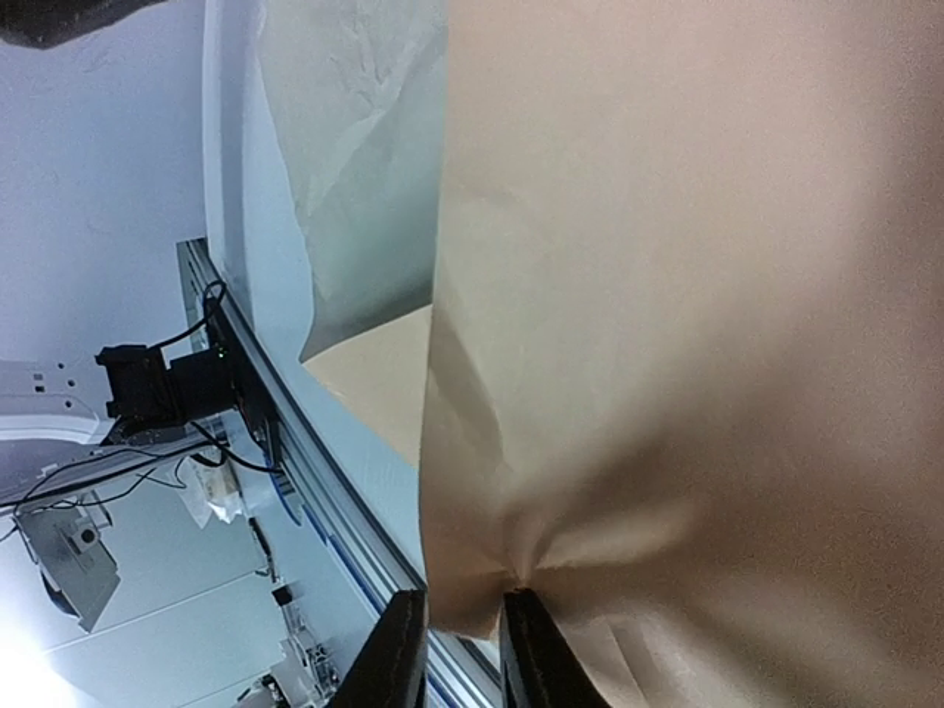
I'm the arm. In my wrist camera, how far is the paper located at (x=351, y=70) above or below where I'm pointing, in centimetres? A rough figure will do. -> Up 11 cm.
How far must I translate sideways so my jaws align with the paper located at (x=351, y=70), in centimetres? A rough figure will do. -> Left 5 cm.
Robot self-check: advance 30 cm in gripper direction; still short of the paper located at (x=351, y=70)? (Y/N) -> N.
